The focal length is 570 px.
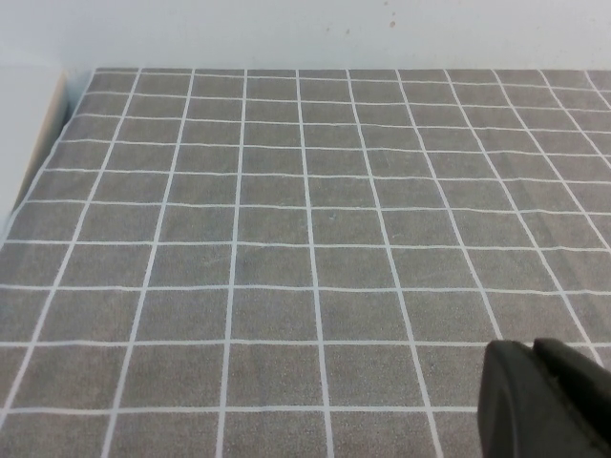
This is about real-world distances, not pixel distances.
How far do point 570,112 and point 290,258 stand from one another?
319 mm

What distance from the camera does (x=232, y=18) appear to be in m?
0.528

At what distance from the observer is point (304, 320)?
0.328m

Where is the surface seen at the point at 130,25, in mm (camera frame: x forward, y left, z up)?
(524, 155, 191)

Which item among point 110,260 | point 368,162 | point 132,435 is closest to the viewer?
point 132,435

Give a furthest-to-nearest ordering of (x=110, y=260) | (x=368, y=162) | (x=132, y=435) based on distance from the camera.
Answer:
(x=368, y=162) → (x=110, y=260) → (x=132, y=435)

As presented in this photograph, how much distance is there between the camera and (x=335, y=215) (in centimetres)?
39.8

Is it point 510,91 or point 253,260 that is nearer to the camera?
point 253,260

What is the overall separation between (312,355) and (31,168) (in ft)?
0.869

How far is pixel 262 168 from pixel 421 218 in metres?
0.125

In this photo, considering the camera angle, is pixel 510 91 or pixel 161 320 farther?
pixel 510 91

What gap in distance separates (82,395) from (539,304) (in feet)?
0.848

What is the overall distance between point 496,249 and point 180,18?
0.345 meters

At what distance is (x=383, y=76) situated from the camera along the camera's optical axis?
557mm

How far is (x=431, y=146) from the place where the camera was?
0.468 m

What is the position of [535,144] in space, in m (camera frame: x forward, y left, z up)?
(0.477, -0.191, 0.076)

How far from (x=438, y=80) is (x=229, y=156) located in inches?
9.24

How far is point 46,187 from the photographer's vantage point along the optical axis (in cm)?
40.7

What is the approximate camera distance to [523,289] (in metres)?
0.354

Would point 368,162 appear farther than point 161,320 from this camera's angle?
Yes

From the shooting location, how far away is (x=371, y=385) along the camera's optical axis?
29.8cm

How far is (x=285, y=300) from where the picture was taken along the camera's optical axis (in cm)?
33.8

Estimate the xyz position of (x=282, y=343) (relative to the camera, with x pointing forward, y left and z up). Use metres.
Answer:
(0.315, 0.011, -0.058)
